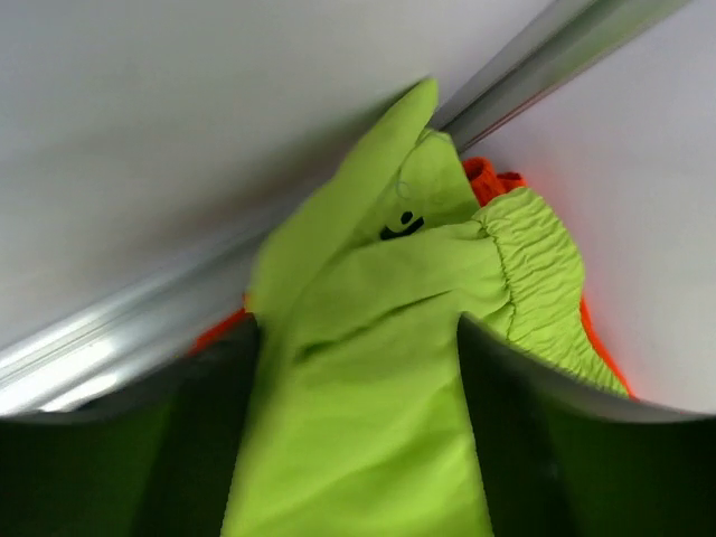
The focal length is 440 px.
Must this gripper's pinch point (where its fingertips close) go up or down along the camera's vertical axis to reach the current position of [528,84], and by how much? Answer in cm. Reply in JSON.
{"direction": "up", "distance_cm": 10.7}

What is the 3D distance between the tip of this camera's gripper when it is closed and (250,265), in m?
0.131

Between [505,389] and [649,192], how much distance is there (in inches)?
7.56

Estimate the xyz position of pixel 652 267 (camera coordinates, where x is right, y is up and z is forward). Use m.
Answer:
(0.158, -0.006, 0.256)

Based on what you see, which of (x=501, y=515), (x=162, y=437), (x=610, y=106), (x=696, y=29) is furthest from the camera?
(x=610, y=106)

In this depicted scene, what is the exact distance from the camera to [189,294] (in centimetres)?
24.6

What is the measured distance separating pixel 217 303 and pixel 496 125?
194 millimetres

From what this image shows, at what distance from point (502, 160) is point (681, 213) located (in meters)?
0.107

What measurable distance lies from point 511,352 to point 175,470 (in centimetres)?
8.0

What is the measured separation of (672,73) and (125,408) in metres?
0.225

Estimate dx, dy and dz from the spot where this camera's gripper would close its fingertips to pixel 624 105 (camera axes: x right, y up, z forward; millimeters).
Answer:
(120, 89, 65)

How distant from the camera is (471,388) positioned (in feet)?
0.386

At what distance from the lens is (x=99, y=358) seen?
0.226m

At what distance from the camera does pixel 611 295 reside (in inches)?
11.60

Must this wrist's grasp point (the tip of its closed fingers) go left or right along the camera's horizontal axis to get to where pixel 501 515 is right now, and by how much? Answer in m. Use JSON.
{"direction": "right", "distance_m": 0.029}

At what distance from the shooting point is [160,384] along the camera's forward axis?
0.294ft

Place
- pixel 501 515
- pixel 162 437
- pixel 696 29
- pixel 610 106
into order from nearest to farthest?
pixel 162 437 < pixel 501 515 < pixel 696 29 < pixel 610 106

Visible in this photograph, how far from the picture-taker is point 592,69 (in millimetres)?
216

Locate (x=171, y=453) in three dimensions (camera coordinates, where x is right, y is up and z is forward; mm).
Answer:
(-33, -32, 72)

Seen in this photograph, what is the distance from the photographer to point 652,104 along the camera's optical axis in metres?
0.204

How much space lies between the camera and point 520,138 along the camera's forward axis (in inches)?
10.85

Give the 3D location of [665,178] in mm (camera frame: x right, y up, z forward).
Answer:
(142, 39, 221)

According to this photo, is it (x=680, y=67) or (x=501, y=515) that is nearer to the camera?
(x=501, y=515)

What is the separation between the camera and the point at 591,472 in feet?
0.197

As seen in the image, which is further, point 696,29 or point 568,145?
point 568,145

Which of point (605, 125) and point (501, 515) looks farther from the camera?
point (605, 125)

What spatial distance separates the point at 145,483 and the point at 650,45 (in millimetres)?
227
